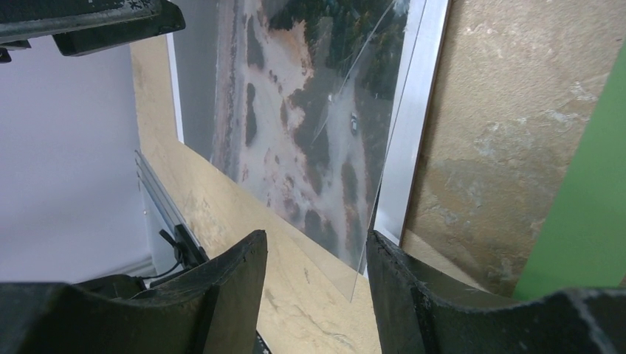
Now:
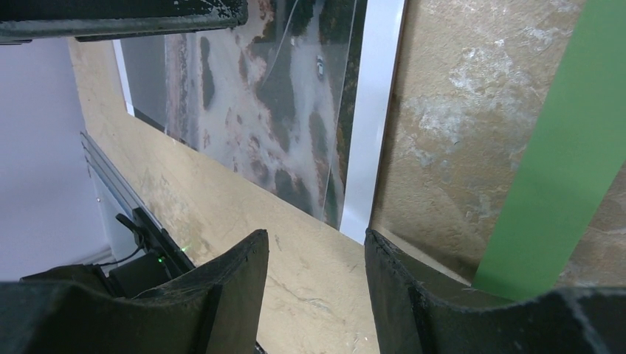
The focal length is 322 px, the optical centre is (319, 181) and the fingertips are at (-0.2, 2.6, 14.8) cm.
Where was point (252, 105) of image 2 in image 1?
[289, 148]
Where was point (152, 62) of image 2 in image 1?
[204, 99]
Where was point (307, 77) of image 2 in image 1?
[341, 131]
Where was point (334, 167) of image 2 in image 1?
[362, 215]
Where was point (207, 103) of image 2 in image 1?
[249, 141]
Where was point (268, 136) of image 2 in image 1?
[302, 178]
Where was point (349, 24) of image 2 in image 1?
[381, 89]
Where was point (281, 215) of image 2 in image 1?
[310, 251]
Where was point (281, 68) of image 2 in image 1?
[318, 119]
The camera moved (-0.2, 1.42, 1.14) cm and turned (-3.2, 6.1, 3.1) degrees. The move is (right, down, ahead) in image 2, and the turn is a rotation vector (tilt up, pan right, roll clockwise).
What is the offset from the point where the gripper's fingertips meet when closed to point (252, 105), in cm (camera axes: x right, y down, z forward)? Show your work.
Match in image 1: (289, 148)
Lens distortion: small
Corrected for the turn = (289, 148) rotated by (3.2, -6.1, -3.1) degrees = (251, 132)
Parallax in y = 132 - 105 = 27 px
Pixels from centre = 132 - 181 = -49 px
Depth = (focal length * move down - pixels from centre * move ahead) / parallax = (322 * 1.42 - (-49) * 1.14) / 27 = (457.24 - (-55.86)) / 27 = 513.1 / 27 = 19.0 cm
Right of the camera = (x - centre x) * depth / focal length = (252 - 319) * 19.0 / 322 = -4.0 cm
Down from the camera = (y - centre y) * depth / focal length = (105 - 181) * 19.0 / 322 = -4.5 cm
From the fingertips = (right, down, depth) - fingertips = (-4.0, -4.5, 19.0) - (-0.2, 2.6, 14.8) = (-3.8, -7.1, 4.2) cm
Would closing now pinch that exact spot? no
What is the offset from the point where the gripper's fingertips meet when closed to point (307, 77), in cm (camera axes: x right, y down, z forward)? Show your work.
Match in image 1: (341, 131)
Lens distortion: small
Corrected for the turn = (341, 131) rotated by (3.2, -6.1, -3.1) degrees = (303, 112)
Parallax in y = 112 - 77 = 35 px
Pixels from centre = 112 - 181 = -69 px
Depth = (focal length * move down - pixels from centre * move ahead) / parallax = (322 * 1.42 - (-69) * 1.14) / 35 = (457.24 - (-78.66)) / 35 = 535.9 / 35 = 15.3 cm
Right of the camera = (x - centre x) * depth / focal length = (307 - 319) * 15.3 / 322 = -0.6 cm
Down from the camera = (y - centre y) * depth / focal length = (77 - 181) * 15.3 / 322 = -4.9 cm
From the fingertips = (right, down, depth) - fingertips = (-0.6, -4.9, 15.3) - (-0.2, 2.6, 14.8) = (-0.4, -7.5, 0.5) cm
Would closing now pinch that exact spot? no
